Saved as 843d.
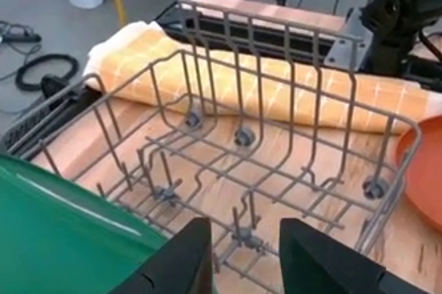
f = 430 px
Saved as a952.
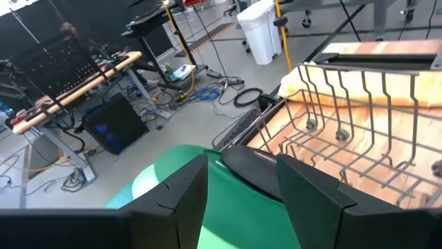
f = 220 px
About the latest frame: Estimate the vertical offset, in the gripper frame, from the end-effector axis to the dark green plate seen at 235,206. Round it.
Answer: 9cm down
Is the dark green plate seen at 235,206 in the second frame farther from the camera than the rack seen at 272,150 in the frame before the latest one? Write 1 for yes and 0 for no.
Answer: 0
